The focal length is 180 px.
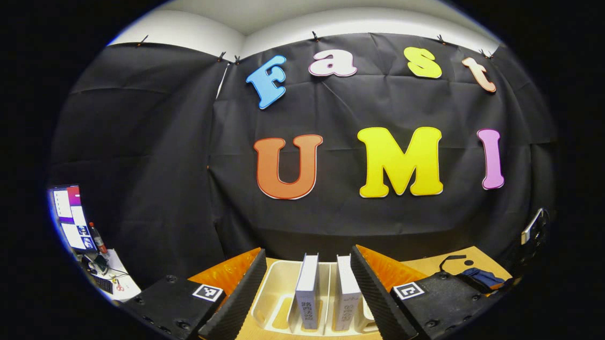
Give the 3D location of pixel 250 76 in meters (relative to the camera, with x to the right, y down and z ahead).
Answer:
(-0.293, -0.594, 0.787)

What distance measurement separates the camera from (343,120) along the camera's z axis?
2.004 ft

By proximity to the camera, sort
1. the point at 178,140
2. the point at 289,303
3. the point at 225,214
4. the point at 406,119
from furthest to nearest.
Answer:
the point at 225,214
the point at 178,140
the point at 406,119
the point at 289,303

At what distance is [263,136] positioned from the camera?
73.4 cm

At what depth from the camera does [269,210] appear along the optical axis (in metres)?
0.707

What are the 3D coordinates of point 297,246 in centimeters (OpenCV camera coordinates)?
(-2.3, 37.0, 66.4)

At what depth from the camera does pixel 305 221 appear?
65.0 cm

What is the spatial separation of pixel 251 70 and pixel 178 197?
0.849 metres

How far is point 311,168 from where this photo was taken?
65.1 cm

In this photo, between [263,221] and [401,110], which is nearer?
[401,110]

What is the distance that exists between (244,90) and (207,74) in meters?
0.289

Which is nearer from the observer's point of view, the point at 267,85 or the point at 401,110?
the point at 401,110

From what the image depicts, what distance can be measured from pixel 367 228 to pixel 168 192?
857 mm

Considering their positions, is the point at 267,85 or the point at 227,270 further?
the point at 267,85

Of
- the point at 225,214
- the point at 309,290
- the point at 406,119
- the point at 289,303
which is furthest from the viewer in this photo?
the point at 225,214

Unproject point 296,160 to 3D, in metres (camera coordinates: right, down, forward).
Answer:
(-0.026, -0.041, 0.676)

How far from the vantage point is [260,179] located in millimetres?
719

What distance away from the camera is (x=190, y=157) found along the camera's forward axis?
69.3cm

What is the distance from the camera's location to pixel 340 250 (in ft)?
1.989

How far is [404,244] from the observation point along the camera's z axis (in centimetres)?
52.9

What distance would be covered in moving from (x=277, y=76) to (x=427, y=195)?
0.893 meters

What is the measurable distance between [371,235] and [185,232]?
0.825m

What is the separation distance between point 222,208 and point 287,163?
0.431 metres
